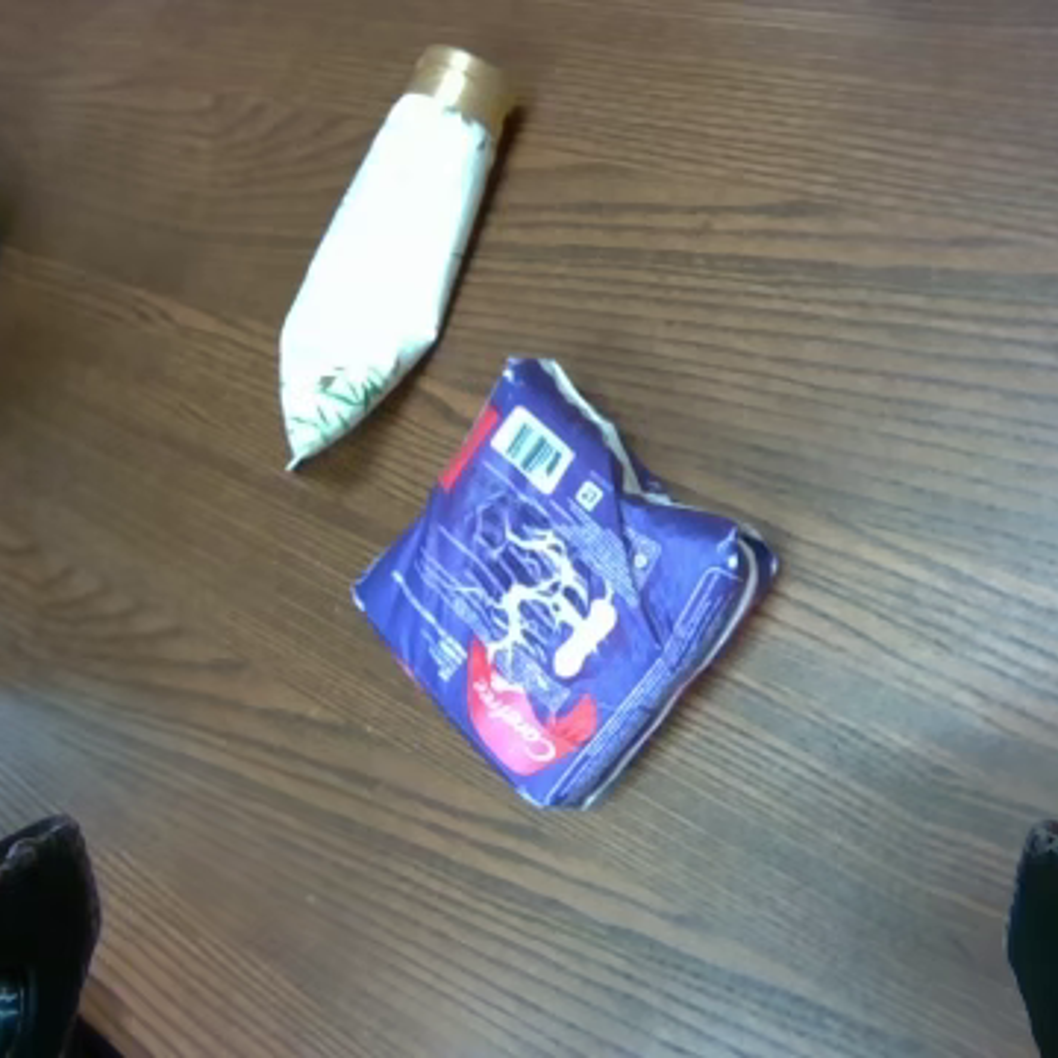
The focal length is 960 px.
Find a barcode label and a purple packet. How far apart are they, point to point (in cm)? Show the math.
Barcode label: pixel (527, 442), depth ≈ 35.9 cm
Purple packet: pixel (565, 589), depth ≈ 34.2 cm
Gap across the image ≈ 5.6 cm
Depth gap = 35.9 − 34.2 = 1.7 cm
Distance = √(gap across the image² + depth gap²) = √(5.6² + 1.7²) = 5.9 cm
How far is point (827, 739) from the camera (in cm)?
35.4
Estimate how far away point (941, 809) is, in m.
0.334
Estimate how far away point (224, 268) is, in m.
0.529
